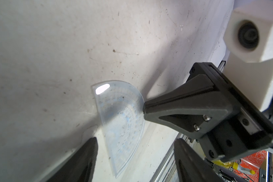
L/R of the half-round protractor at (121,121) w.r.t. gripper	left
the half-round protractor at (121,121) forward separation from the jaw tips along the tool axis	2.4 cm
